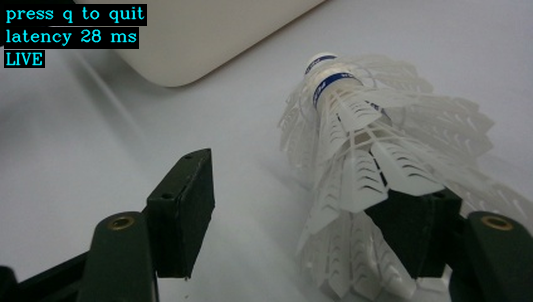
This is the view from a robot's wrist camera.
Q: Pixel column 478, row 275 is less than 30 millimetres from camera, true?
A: No.
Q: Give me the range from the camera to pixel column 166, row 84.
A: Approximately 200 millimetres.
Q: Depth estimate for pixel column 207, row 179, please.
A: Approximately 95 millimetres.
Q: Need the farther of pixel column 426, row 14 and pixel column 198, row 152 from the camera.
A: Pixel column 426, row 14.
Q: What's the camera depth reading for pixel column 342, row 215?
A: Approximately 121 millimetres.
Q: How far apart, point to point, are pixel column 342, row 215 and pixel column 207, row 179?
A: Approximately 63 millimetres.
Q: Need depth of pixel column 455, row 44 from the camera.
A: Approximately 181 millimetres.
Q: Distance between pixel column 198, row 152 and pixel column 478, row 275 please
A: Approximately 83 millimetres.
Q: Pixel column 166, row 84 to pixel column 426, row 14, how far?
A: Approximately 206 millimetres.
